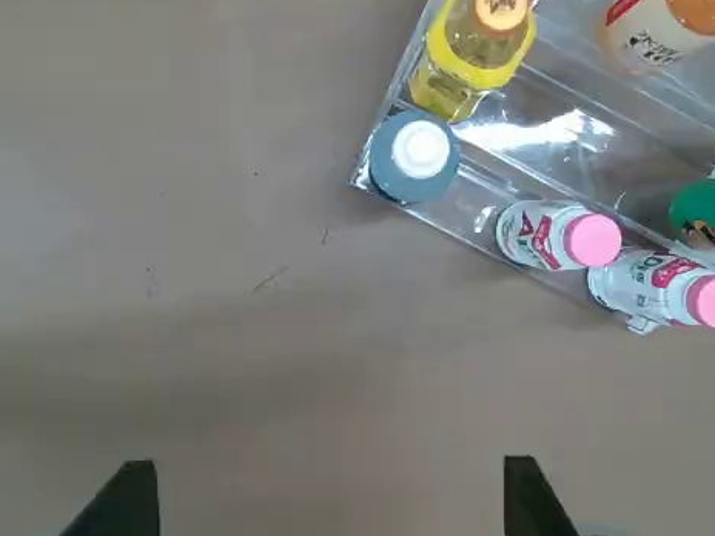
- Tell me the distance between the camera and the spot at 504,140.
- Approximately 57.3 cm.
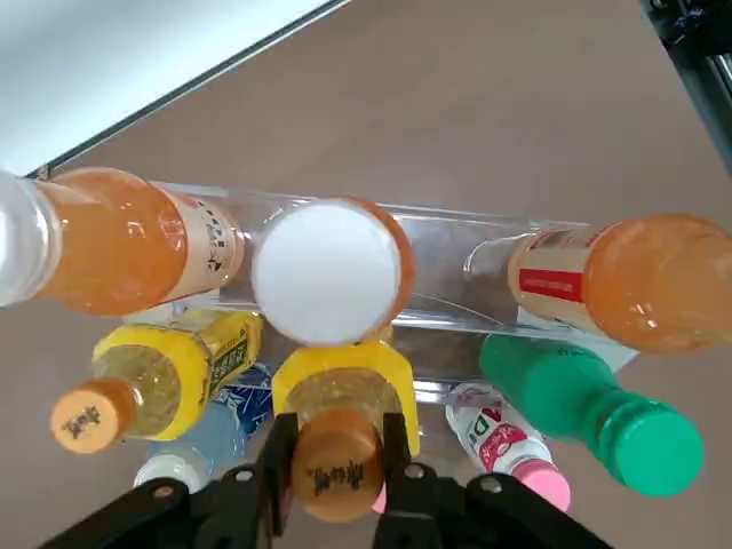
- Tell me the distance between the camera and the spot at 262,356.
- Approximately 42.5 cm.
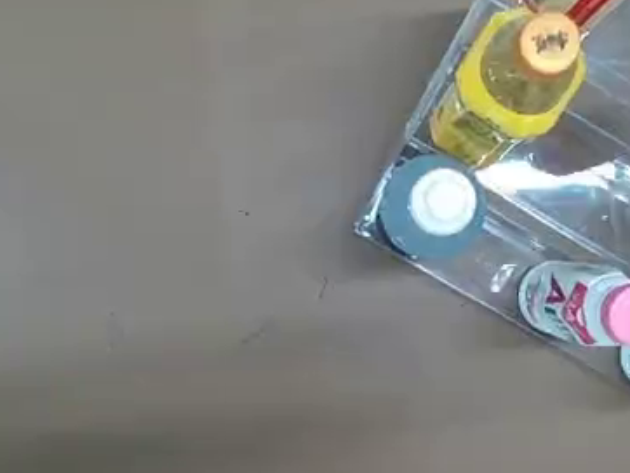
- Tell me the distance between the camera and the spot at 604,326.
- Approximately 42.4 cm.
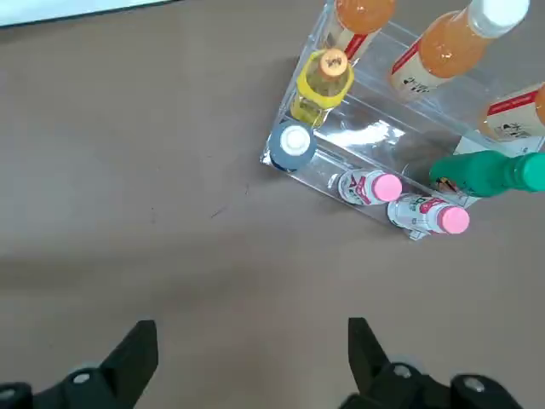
- Tell me the distance between the camera and the spot at 393,173.
- Approximately 56.1 cm.
